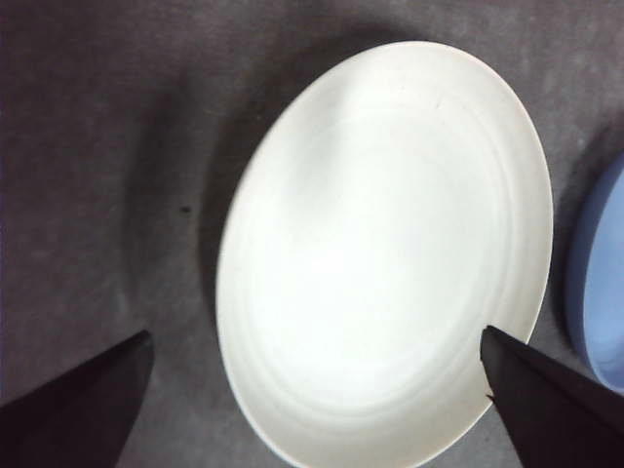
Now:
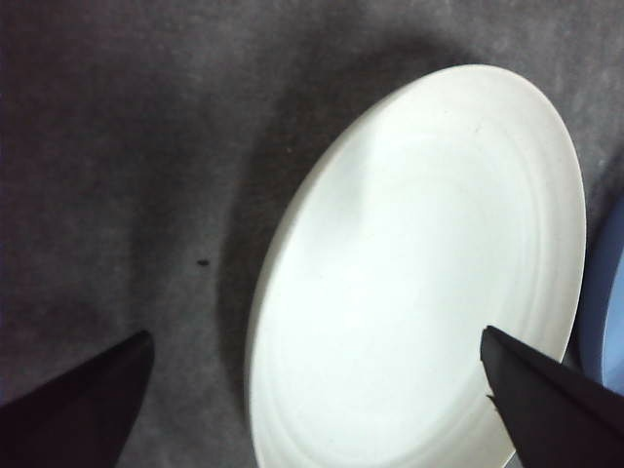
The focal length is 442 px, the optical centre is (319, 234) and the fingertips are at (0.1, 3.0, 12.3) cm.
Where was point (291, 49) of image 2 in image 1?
[257, 34]
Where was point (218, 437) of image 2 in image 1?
[202, 363]
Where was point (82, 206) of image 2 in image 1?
[84, 157]
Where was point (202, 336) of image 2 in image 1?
[185, 272]
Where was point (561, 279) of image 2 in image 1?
[532, 248]
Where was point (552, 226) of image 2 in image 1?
[521, 197]
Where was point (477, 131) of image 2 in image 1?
[438, 106]
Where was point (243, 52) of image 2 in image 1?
[215, 36]
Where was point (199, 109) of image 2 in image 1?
[178, 82]
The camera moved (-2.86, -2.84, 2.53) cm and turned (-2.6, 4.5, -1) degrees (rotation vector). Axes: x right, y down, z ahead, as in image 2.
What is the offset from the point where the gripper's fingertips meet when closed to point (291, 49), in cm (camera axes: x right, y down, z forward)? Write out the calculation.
In image 1: (257, 34)
Lens distortion: small
With the camera's turn undone = (257, 34) rotated by (2.6, -4.5, 1) degrees = (223, 5)
Parallax in x = 223 − 291 = -68 px
Pixels from centre = 223 − 319 = -96 px
Depth = (focal length × move right − pixels from centre × move ahead) / parallax = (442 × (-2.86) − (-96) × 2.53) / (-68) = (-1264.12 − (-242.88)) / (-68) = -1021.24 / (-68) = 15.0 cm
Right of the camera = (x − centre x) × depth / focal length = (291 − 319) × 15.0 / 442 = -1.0 cm
Down from the camera = (y − centre y) × depth / focal length = (49 − 234) × 15.0 / 442 = -6.3 cm
From the fingertips = (right, down, depth) − fingertips = (-1.0, -6.3, 15.0) − (0.1, 3.0, 12.3) = (-1.1, -9.3, 2.7) cm
Between the fingers? no
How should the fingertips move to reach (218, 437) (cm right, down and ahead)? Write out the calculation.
In image 1: (202, 363)
Lens distortion: small
With the camera's turn undone = (202, 363) rotated by (2.6, -4.5, 1) degrees = (164, 342)
Parallax in y = 342 − 437 = -95 px
Pixels from centre = 342 − 234 = 108 px
Depth = (focal length × move down − pixels from centre × move ahead) / parallax = (442 × (-2.84) − 108 × 2.53) / (-95) = (-1255.28 − 273.24) / (-95) = -1528.52 / (-95) = 16.1 cm
Right of the camera = (x − centre x) × depth / focal length = (218 − 319) × 16.1 / 442 = -3.7 cm
Down from the camera = (y − centre y) × depth / focal length = (437 − 234) × 16.1 / 442 = 7.4 cm
From the fingertips = (right, down, depth) − fingertips = (-3.7, 7.4, 16.1) − (0.1, 3.0, 12.3) = (-3.8, 4.4, 3.8) cm
Between the fingers? no
